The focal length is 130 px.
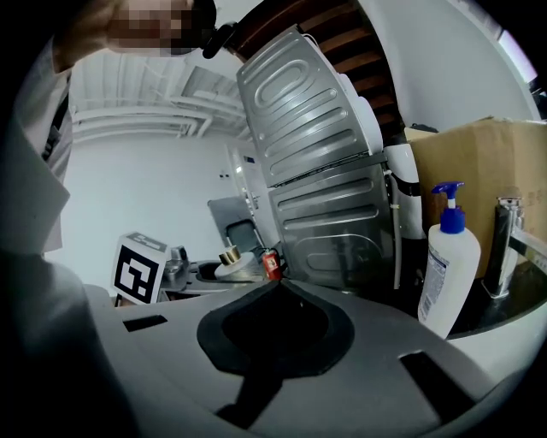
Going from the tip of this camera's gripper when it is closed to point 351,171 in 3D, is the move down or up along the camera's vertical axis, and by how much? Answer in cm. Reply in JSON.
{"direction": "up", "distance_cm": 20.9}

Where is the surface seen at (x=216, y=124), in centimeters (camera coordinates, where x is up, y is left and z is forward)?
(163.4, 107.7, 184.7)

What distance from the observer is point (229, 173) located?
2.04 meters

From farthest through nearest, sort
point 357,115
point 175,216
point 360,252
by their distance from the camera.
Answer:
point 175,216 > point 360,252 > point 357,115

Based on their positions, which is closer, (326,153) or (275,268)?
(326,153)

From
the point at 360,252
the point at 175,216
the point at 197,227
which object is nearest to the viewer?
the point at 360,252

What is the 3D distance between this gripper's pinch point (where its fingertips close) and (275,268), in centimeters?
92.7

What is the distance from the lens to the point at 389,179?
36.9cm

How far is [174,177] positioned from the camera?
1.38 metres

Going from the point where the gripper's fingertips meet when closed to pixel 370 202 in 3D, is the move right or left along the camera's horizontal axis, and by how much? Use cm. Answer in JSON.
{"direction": "right", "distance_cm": 31.7}

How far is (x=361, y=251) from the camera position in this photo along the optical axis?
43.1 cm

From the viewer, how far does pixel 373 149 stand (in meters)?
0.36

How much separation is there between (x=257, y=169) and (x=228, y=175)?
647 mm

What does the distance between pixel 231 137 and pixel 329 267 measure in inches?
103.54

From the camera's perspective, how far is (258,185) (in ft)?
7.80

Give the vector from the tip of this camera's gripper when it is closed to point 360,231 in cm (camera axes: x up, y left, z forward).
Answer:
(0.3, -30.5, 31.4)

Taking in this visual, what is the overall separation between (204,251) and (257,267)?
1698mm

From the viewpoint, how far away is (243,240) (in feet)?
5.83

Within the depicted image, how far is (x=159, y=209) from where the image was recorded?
1198mm

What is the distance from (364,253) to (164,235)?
1.82 metres

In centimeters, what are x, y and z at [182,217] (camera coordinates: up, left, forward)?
(-0.3, 119.5, 139.5)

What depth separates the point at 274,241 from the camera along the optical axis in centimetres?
249.6

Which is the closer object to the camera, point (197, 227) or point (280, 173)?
point (280, 173)

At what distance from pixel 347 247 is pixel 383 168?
1.023ft

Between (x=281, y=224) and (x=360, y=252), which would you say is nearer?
(x=360, y=252)

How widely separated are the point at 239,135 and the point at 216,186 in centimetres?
121.9

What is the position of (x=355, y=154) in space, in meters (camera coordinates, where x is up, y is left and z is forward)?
(0.210, -0.259, 0.365)
